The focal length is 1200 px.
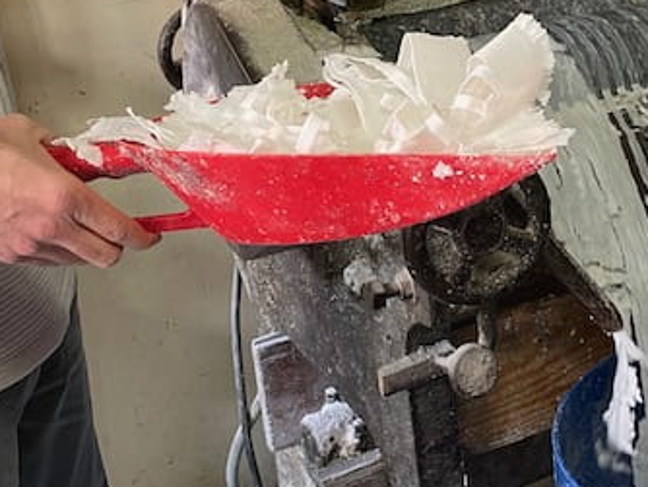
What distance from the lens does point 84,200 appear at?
898 millimetres

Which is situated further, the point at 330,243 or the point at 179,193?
the point at 330,243

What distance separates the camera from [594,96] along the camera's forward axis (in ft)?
3.96

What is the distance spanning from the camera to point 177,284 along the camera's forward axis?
6.56 feet

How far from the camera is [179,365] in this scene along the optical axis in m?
2.05

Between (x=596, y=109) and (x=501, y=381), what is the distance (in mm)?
311

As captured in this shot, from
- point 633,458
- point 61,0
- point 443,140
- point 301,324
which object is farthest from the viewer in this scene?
point 61,0

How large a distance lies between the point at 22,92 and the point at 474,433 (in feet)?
3.03

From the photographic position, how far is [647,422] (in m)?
1.13

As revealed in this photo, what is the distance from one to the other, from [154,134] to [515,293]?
467 millimetres

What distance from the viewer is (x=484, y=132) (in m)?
0.86

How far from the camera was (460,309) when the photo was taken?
1118mm

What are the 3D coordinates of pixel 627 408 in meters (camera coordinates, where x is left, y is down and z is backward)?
(-0.28, 0.15, -1.11)

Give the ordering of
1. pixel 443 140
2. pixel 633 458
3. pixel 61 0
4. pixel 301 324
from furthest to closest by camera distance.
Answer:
pixel 61 0 > pixel 301 324 > pixel 633 458 > pixel 443 140

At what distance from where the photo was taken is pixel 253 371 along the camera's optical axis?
2127mm

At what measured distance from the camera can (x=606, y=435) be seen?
113 cm

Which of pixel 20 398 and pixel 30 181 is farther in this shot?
pixel 20 398

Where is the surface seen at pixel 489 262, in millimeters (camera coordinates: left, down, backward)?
(-144, 17, -1032)

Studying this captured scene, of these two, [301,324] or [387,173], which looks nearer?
[387,173]

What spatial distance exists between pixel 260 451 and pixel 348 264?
1.06 meters

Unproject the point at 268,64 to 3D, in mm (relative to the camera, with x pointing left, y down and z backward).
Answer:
(54, -177, -1187)

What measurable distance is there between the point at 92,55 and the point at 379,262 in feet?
2.96

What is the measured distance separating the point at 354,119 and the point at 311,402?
30.2 inches
